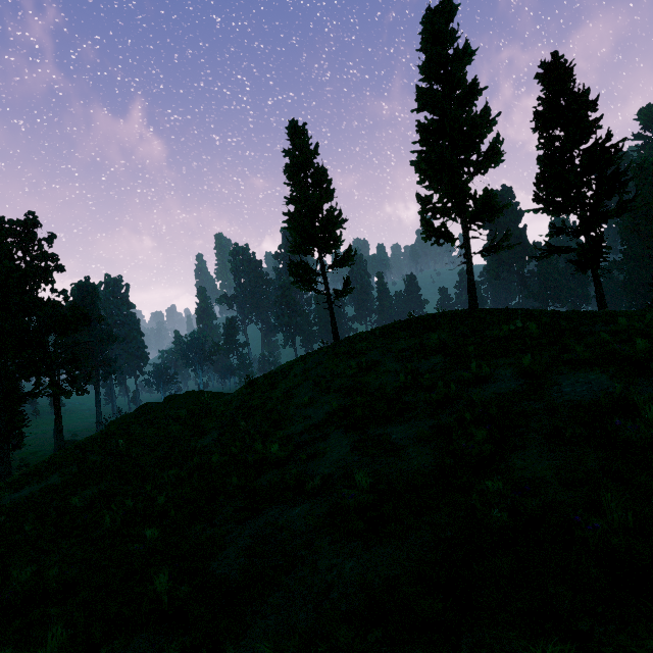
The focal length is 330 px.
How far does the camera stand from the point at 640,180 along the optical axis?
72438mm

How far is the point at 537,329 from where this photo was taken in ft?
38.0

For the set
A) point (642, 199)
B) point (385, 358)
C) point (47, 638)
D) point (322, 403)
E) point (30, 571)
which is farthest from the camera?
point (642, 199)

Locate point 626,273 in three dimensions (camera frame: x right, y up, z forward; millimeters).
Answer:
(72014, 12593, 78250)

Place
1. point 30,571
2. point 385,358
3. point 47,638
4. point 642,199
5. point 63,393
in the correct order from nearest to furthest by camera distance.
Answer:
point 47,638 < point 30,571 < point 385,358 < point 63,393 < point 642,199

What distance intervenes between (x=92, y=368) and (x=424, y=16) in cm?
7757

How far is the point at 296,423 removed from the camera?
39.3ft

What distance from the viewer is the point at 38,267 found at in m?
34.9

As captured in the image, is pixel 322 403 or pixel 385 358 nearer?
pixel 322 403

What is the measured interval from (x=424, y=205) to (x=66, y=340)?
80118 millimetres

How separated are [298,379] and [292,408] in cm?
327

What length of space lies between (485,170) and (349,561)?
19.1 meters

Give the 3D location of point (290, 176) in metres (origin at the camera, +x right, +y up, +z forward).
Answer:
(-2.56, 10.63, 23.06)

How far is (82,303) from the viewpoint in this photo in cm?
7369

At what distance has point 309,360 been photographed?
63.2 ft

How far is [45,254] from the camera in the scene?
35781 mm

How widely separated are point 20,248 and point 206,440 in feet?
119

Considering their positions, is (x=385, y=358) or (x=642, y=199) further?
(x=642, y=199)

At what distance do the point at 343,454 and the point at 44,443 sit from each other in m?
92.0

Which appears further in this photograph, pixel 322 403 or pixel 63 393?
pixel 63 393

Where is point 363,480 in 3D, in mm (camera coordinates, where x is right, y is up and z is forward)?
(507, -2093, 4449)

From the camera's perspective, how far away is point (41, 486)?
1255cm

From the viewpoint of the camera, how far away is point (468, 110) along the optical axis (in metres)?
18.2
